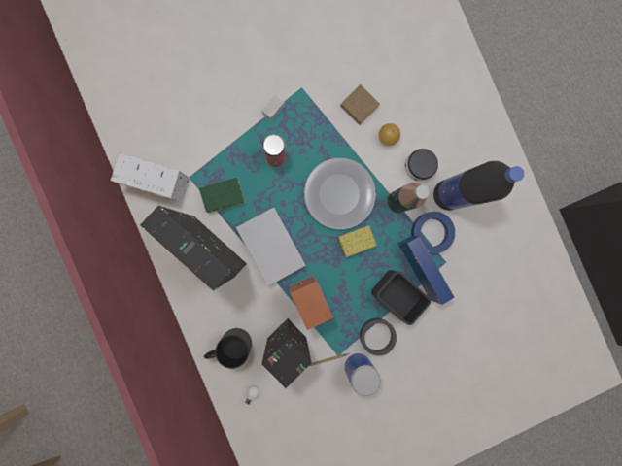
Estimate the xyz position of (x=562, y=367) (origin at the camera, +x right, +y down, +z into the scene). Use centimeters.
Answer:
(70.6, 37.8, 104.1)

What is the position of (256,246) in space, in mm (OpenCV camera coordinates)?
(-143, 34, 967)

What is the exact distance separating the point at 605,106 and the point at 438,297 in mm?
1807

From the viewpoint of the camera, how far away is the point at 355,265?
1.013 meters

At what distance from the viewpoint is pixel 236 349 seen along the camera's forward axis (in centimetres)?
98.3

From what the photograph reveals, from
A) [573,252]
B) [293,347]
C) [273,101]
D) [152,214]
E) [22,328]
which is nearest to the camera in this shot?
[152,214]

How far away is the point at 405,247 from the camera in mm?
970

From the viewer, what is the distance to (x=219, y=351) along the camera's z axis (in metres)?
0.941

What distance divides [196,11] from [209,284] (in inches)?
30.39

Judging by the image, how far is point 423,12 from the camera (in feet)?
3.439

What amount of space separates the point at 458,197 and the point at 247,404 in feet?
2.452

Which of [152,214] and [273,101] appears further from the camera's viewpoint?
[273,101]

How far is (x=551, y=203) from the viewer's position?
1926 mm

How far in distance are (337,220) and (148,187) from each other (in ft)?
1.581

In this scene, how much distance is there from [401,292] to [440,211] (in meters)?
0.252

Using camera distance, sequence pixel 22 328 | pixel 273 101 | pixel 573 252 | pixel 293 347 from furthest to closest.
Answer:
1. pixel 573 252
2. pixel 22 328
3. pixel 273 101
4. pixel 293 347

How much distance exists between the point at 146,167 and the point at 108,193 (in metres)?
0.422

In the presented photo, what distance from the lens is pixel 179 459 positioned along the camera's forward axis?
0.953m

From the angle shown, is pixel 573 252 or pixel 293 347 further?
pixel 573 252

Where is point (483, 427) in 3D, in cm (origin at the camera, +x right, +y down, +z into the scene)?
(47.6, 53.7, 102.2)

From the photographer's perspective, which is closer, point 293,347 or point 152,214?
point 152,214

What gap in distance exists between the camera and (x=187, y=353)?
129.6 cm

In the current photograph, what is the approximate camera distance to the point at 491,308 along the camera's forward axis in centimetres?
103.4
